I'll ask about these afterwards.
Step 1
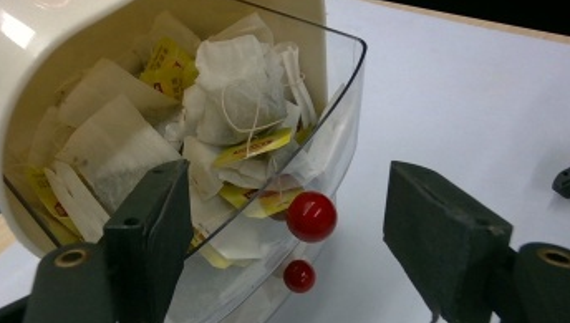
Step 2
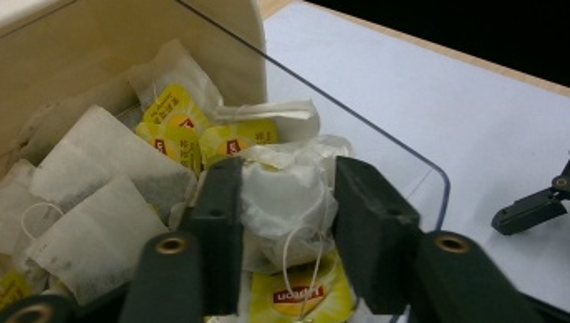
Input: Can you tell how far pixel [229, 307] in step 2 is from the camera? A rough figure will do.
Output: 75 mm
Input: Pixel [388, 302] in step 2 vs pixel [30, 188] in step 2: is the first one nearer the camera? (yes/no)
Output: Yes
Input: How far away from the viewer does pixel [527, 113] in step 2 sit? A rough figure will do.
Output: 339 mm
